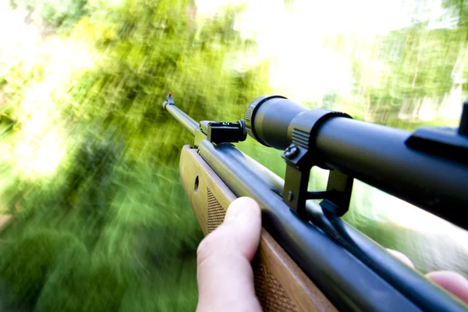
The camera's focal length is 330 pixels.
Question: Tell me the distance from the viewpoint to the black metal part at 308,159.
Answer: approx. 19.0 centimetres

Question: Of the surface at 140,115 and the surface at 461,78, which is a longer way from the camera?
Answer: the surface at 140,115

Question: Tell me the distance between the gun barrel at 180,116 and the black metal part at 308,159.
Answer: approx. 38.5 centimetres

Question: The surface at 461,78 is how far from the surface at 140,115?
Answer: approx. 58.7 centimetres

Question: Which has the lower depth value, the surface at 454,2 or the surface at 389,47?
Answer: the surface at 454,2

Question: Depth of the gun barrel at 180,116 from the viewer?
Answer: approx. 54.5 centimetres

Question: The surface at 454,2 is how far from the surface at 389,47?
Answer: approx. 10.7 centimetres

